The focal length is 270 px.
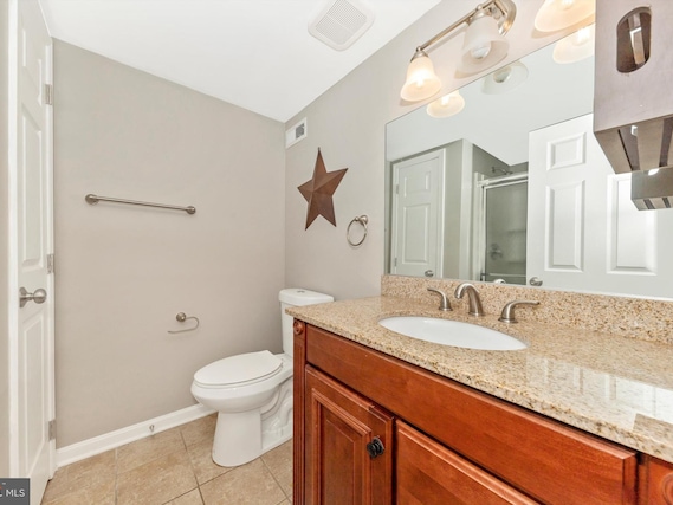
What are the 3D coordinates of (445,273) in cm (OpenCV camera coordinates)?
(45, 9, 117)

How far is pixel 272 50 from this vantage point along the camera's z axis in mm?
1444

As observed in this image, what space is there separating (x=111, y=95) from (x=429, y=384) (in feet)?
6.71

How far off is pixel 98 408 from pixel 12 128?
140 cm

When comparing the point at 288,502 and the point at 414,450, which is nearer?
the point at 414,450

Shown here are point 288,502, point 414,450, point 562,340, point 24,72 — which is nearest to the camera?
point 414,450

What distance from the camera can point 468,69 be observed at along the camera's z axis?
1.10m

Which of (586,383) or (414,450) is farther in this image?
(414,450)

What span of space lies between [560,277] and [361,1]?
1309 millimetres

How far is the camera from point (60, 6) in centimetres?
115

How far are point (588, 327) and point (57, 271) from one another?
2.17 m

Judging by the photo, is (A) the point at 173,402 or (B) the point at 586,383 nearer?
(B) the point at 586,383

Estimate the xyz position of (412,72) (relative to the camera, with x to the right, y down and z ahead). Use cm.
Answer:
(31, -74, 113)

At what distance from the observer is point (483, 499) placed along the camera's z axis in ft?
1.60

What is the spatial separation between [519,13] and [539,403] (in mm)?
1233

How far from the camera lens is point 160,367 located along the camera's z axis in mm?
1622

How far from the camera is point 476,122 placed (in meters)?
1.09

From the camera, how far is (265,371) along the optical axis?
1.43m

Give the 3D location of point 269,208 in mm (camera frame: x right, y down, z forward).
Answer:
(-527, -337, 2092)

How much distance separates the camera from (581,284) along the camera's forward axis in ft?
2.74

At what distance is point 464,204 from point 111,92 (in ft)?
6.30

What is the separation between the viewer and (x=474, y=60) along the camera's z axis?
42.5 inches

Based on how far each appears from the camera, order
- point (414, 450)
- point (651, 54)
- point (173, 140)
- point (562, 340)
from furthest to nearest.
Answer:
point (173, 140) > point (562, 340) > point (414, 450) > point (651, 54)
